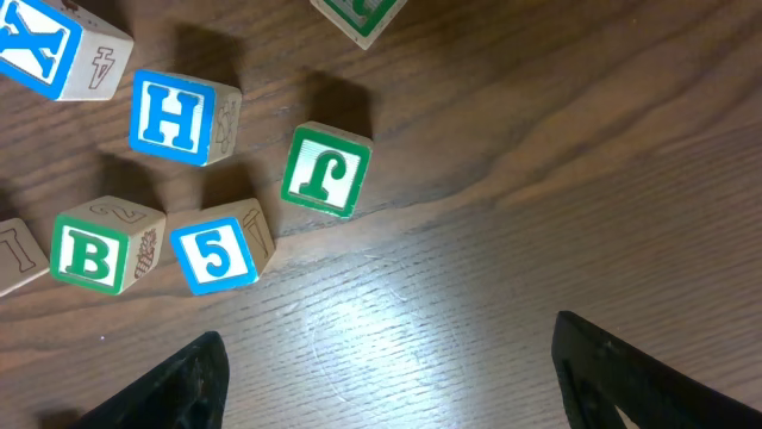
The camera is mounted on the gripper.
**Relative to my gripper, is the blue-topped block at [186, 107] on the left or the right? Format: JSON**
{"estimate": "left"}

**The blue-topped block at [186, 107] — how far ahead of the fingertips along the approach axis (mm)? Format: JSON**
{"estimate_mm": 72}

